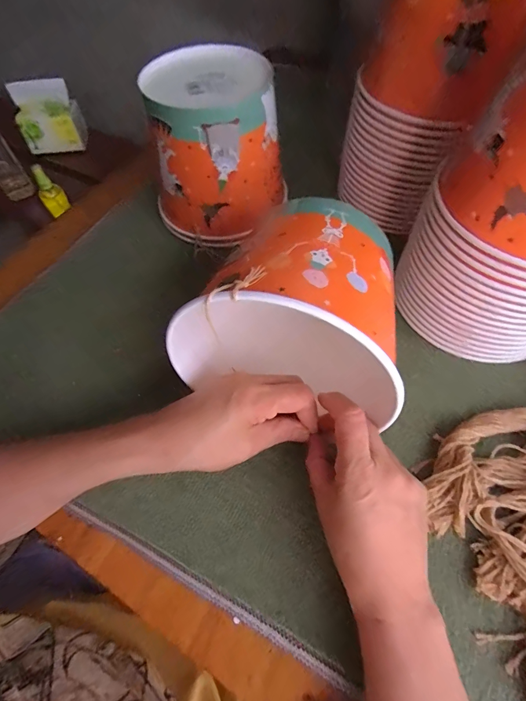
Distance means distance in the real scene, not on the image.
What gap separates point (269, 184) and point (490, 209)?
0.231 meters

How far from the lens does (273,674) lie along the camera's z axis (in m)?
0.244

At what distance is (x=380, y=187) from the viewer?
41.3 cm

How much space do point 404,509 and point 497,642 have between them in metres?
0.113

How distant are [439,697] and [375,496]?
104 mm

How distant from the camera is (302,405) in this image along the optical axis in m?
0.266

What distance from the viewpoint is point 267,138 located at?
367 millimetres

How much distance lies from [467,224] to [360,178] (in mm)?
197

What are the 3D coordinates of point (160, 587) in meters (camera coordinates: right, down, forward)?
(-0.078, 0.180, 0.273)

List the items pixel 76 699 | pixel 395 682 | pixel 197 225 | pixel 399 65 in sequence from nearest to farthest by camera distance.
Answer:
pixel 395 682 < pixel 76 699 < pixel 399 65 < pixel 197 225

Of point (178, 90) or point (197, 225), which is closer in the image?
point (178, 90)

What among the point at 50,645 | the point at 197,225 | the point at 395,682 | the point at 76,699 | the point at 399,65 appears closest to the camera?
the point at 395,682

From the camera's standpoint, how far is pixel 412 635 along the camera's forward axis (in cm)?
20.7

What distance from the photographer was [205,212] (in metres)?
0.401

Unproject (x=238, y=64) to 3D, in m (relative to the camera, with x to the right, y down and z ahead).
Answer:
(-0.024, -0.284, 0.357)

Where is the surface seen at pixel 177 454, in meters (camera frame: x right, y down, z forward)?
(-0.058, 0.070, 0.243)

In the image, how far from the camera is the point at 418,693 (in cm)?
19.4

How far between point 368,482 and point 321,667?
0.130 metres

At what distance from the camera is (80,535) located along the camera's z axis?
288 millimetres

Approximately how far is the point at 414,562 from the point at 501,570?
0.078m

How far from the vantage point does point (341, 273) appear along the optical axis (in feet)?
0.721

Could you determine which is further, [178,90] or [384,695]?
[178,90]

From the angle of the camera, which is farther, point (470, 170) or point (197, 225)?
point (197, 225)
